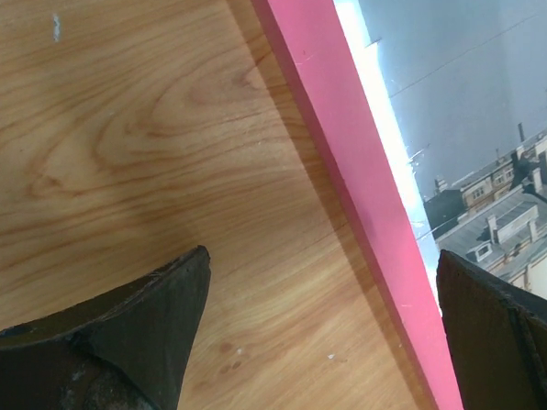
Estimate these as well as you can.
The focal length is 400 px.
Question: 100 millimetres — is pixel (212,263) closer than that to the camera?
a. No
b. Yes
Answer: a.

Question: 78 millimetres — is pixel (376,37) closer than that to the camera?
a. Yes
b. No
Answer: b.

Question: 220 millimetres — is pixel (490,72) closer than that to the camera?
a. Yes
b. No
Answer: a.

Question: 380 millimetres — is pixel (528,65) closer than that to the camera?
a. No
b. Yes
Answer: b.

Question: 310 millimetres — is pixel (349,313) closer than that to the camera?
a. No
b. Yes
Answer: b.

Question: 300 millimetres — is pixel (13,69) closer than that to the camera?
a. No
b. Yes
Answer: b.

